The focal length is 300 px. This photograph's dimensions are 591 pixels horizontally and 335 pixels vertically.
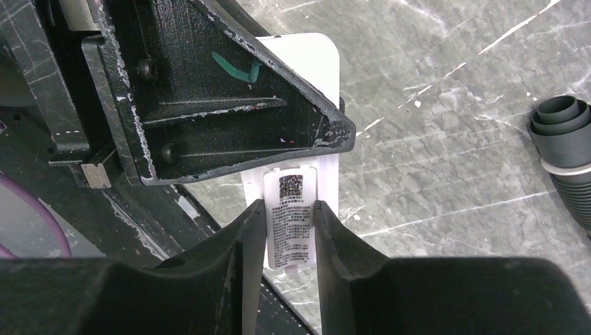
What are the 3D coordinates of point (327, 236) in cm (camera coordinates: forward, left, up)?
(9.3, -0.8, -2.2)

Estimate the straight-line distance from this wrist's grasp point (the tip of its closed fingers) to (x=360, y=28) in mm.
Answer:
216

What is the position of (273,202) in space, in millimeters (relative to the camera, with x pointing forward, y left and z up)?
(145, 13, -17)

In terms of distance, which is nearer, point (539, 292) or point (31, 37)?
point (539, 292)

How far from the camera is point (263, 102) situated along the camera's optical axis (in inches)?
4.35

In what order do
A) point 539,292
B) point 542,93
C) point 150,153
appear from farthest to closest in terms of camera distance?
point 542,93 → point 150,153 → point 539,292

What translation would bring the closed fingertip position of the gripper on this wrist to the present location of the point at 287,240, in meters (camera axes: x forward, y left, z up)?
(0.006, 0.001, -0.019)

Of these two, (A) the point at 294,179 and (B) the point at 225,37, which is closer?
(B) the point at 225,37

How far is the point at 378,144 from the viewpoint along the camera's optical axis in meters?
0.33

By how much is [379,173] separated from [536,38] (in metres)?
0.21

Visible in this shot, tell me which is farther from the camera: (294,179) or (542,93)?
(542,93)

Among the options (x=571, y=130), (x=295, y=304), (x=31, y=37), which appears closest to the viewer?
(x=31, y=37)

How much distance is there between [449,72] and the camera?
1.014 ft

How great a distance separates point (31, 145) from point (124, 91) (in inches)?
11.75

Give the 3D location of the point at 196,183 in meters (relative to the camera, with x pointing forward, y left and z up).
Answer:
(0.328, 0.113, -0.019)

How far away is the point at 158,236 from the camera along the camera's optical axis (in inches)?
13.49

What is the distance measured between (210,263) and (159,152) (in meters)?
0.05

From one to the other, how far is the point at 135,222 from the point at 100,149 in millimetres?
272

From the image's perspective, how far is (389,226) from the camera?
1.190ft

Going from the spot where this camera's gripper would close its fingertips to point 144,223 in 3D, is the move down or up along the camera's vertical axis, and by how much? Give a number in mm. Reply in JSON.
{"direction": "down", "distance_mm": 46}

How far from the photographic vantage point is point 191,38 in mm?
97

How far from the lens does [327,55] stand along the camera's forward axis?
11.9cm

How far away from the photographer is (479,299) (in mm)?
30

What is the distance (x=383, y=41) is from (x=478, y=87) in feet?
0.38

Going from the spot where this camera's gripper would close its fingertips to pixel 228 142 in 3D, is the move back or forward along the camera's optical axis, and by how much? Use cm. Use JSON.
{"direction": "back", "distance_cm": 3.0}

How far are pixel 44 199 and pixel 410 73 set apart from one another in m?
0.41

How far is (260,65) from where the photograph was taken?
0.344 feet
